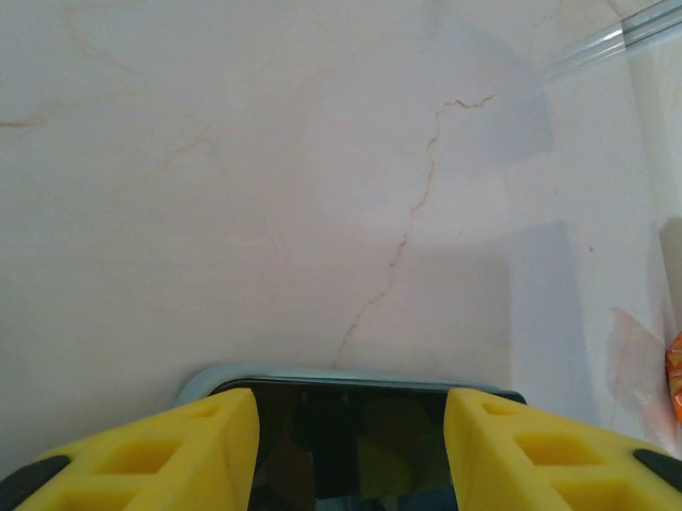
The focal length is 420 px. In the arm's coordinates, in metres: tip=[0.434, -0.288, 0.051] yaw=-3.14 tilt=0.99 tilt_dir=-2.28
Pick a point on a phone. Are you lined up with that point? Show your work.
Phone: pixel (352, 447)
Spot straight below the gripper: (285, 403)
Offset right in the image ≈ 0.024 m
Offset up in the image ≈ -0.015 m
Image right, in the arm's axes = (cos(yaw), sin(yaw)) = (cos(-3.14), sin(-3.14)) = (-1.000, -0.002)
Image up, in the arm's axes = (-sin(yaw), cos(yaw)) = (0.002, -1.000)
Move = offset right * image right + offset up * image up = 0.024 * (-1.000, -0.002) + (-0.015) * (0.002, -1.000) = (-0.024, 0.015) m
Goal = tip + move = (0.434, -0.288) + (-0.024, 0.015) = (0.410, -0.273) m
Length of the move = sqrt((-0.024)^2 + 0.015^2) = 0.028 m
Lined up (within 0.02 m)? 0.028 >= 0.02, so no
